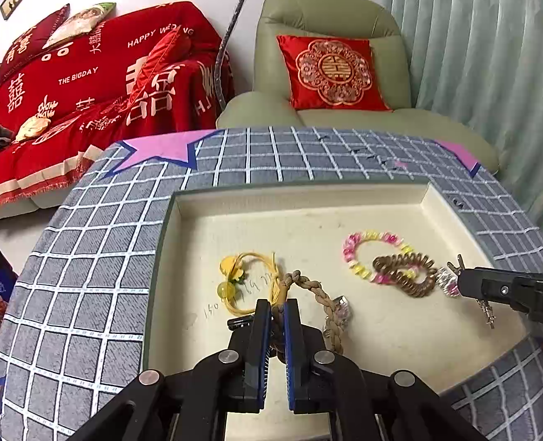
**Question:** camera to the worktop at pixel (80, 289) longer than camera to the sofa at pixel (80, 94)? Return a boolean.
**Answer:** false

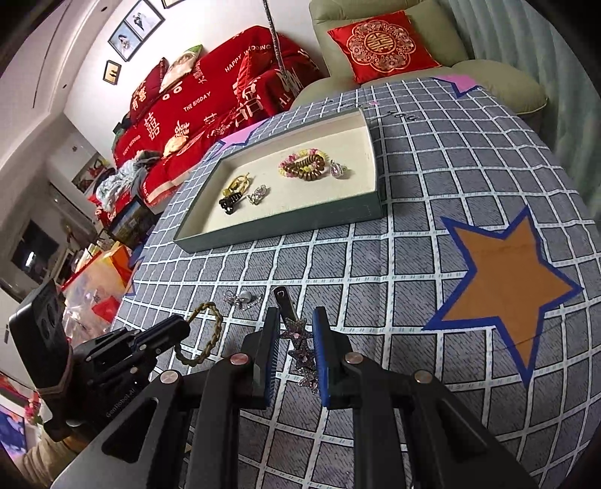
**Question:** camera to the pearl-like bead at pixel (243, 296) longer than camera to point (446, 365)? Return a boolean.
**Answer:** true

